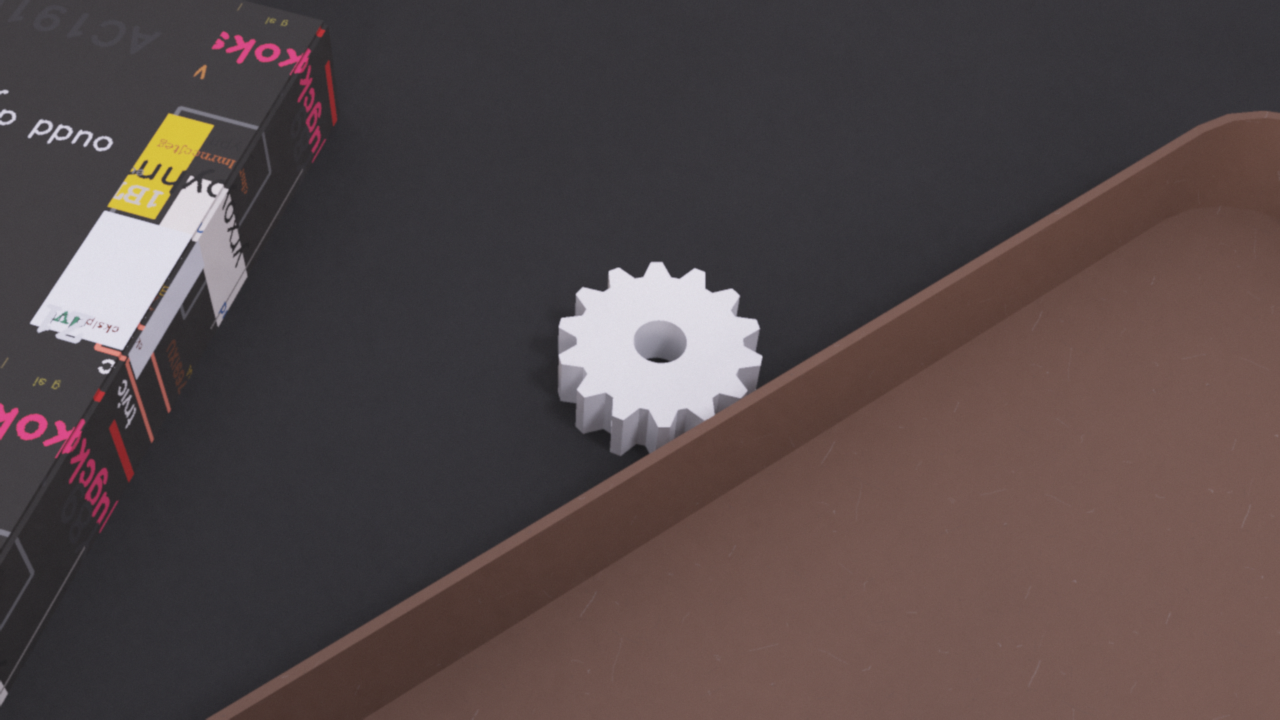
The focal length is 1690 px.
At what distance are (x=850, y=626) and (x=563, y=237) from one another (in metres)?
0.110

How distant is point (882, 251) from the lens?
0.370m

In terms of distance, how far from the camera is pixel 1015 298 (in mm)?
352

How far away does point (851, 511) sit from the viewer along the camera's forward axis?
32.7 cm

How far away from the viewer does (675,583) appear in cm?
31.5

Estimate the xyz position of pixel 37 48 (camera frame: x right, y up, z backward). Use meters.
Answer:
(-0.126, 0.065, -0.354)

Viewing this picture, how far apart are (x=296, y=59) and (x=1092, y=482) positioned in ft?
0.609

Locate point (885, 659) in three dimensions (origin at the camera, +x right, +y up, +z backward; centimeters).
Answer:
(4.5, -5.5, -30.8)

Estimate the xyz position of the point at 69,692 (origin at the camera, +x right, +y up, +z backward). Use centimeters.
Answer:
(-10.1, -5.9, -29.9)

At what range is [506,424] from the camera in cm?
33.8

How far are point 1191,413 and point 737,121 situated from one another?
121 millimetres

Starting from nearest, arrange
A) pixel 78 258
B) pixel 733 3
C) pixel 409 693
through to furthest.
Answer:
1. pixel 409 693
2. pixel 78 258
3. pixel 733 3

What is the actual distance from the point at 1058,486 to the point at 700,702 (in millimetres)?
86

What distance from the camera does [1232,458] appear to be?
1.111ft

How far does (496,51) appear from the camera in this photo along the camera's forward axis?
40.1 cm

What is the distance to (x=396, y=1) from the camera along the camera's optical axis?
1.342 feet

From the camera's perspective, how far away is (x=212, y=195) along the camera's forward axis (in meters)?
0.332

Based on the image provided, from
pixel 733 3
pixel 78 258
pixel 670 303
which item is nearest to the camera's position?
pixel 78 258

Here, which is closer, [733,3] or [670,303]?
[670,303]

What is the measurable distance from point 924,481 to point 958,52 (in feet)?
0.416

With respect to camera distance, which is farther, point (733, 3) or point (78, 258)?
point (733, 3)

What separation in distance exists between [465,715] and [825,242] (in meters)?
0.135

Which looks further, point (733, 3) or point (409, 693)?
point (733, 3)
